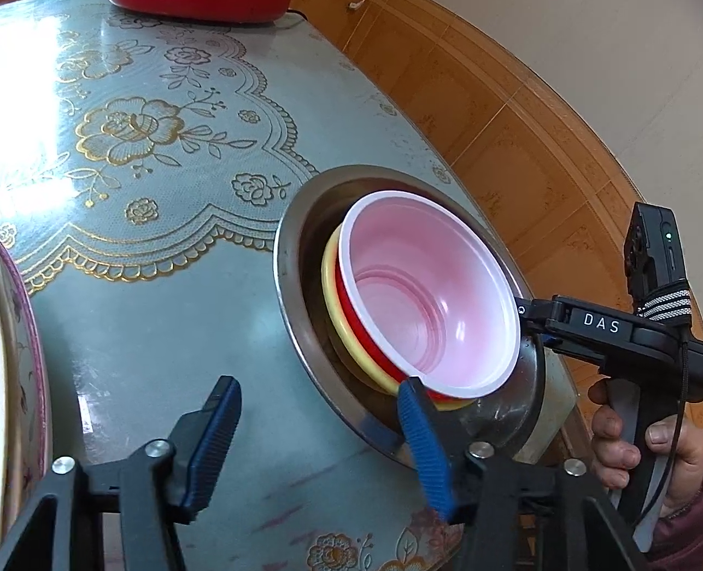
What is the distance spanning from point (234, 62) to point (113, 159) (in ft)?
0.74

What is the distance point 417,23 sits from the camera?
1.03 m

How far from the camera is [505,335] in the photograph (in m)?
0.18

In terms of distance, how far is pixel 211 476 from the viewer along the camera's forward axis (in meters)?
0.07

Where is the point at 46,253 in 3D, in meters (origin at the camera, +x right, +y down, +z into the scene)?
(-0.163, -0.019, 0.125)

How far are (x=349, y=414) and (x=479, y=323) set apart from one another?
0.11 meters

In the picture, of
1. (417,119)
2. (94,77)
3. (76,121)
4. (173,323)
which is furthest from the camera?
(417,119)

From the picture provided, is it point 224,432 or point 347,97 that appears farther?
point 347,97

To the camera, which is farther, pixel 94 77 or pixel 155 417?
pixel 94 77

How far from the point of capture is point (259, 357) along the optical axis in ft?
0.54

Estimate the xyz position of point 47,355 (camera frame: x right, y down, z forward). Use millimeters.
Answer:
(-140, 32, 106)

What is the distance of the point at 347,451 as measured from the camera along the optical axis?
16.0 centimetres

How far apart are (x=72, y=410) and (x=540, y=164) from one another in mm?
1120

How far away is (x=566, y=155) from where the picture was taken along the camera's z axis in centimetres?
78.9

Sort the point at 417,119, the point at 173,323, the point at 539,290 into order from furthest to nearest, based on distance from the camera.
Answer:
the point at 417,119, the point at 539,290, the point at 173,323

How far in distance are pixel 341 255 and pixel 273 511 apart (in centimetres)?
12.2

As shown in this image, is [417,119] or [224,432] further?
[417,119]

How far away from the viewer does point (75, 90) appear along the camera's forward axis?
0.18 meters

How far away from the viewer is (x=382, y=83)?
1.26 m

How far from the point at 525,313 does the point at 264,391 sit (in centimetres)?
16.0

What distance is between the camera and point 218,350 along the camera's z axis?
0.15 m

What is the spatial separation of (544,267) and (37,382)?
1108 mm

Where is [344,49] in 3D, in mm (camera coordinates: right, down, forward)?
(-7, -1174, 1372)
